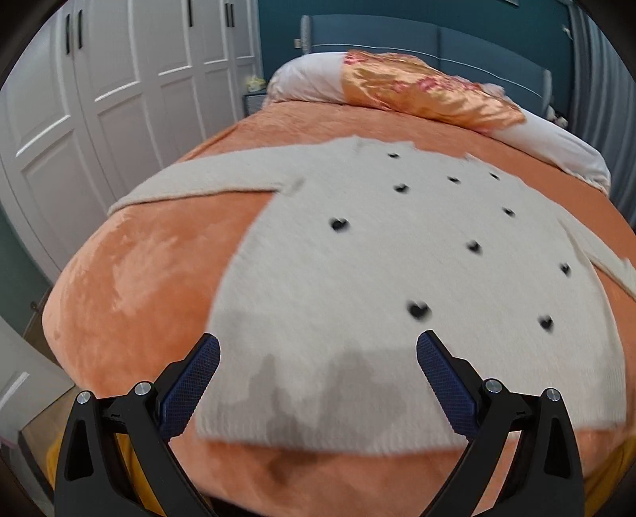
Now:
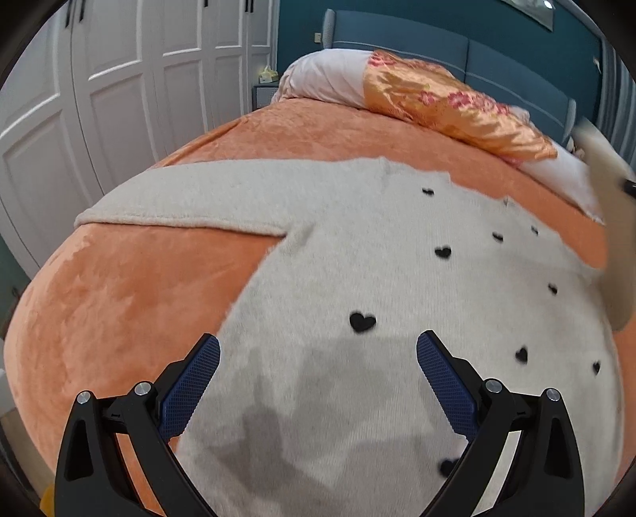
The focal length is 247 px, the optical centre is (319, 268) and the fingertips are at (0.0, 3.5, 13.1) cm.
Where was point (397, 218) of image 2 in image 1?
[366, 172]
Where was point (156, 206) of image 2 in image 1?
[185, 185]
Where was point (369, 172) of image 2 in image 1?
[344, 147]
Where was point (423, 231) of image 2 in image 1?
[387, 178]
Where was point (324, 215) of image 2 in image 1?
[311, 174]
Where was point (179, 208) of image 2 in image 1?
[203, 183]
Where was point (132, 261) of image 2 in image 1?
[172, 219]
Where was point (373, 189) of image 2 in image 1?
[347, 156]
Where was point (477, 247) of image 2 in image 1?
[433, 185]
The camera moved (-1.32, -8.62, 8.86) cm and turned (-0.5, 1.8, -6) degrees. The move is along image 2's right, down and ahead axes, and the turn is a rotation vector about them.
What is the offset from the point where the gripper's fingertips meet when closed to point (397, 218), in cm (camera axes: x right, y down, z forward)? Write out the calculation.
In image 1: (366, 172)
Lens distortion: too large to triangulate
Estimated depth ≈ 26.7 cm
Right of the camera ≈ 8.9 cm
Down from the camera ≈ -5.7 cm
From the fingertips = (right, down, depth) − fingertips = (8.9, -5.7, 26.7) − (0.0, 3.5, 13.1) = (8.9, -9.2, 13.6) cm
Between the fingers? no
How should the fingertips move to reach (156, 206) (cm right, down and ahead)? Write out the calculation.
In image 1: (185, 185)
Lens distortion: too large to triangulate
Estimated depth ≈ 25.2 cm
Right of the camera ≈ -20.3 cm
Down from the camera ≈ -7.8 cm
From the fingertips = (right, down, depth) − fingertips = (-20.3, -7.8, 25.2) − (0.0, 3.5, 13.1) = (-20.3, -11.3, 12.1) cm
Between the fingers? no
